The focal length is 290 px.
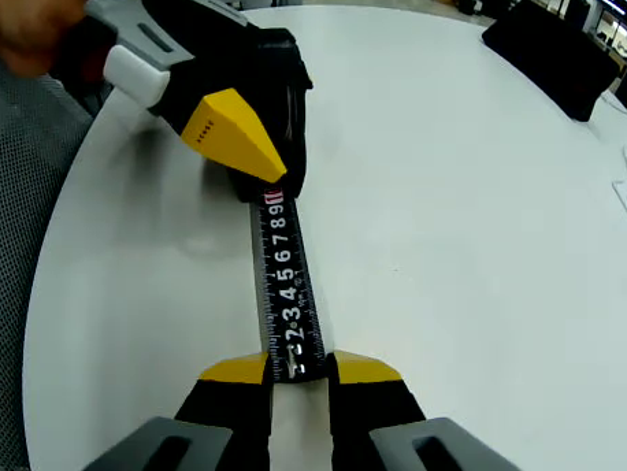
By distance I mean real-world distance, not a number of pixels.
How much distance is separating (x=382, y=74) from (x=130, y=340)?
303 millimetres

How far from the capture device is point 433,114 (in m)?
0.23

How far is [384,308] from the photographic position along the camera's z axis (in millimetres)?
142

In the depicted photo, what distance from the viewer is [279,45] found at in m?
0.12

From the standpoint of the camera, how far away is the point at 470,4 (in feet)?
9.02

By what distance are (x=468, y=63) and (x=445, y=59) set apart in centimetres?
3.9

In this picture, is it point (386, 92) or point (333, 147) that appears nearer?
point (333, 147)

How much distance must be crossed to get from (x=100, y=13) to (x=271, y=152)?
115mm

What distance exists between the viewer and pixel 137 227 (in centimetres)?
15.8

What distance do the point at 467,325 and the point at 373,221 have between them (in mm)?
81

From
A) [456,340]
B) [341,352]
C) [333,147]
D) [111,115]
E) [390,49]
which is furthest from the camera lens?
[390,49]

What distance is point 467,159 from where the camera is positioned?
19.9cm

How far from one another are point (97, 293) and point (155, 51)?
5.35 inches

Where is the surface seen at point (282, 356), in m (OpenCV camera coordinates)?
(-0.012, 0.051, 0.115)

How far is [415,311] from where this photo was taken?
14.1cm

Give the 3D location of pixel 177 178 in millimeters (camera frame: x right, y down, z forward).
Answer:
(-92, -38, 179)

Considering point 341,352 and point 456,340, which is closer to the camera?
point 341,352

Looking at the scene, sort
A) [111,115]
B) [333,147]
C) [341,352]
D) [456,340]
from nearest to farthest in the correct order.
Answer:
[341,352] < [456,340] < [333,147] < [111,115]

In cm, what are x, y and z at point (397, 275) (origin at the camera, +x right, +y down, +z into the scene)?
(4.5, 2.2, 15.1)

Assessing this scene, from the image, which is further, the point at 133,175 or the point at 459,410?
the point at 133,175

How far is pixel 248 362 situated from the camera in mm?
94

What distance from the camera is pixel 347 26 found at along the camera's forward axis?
32.6 centimetres

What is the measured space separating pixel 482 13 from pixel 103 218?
16.681 ft
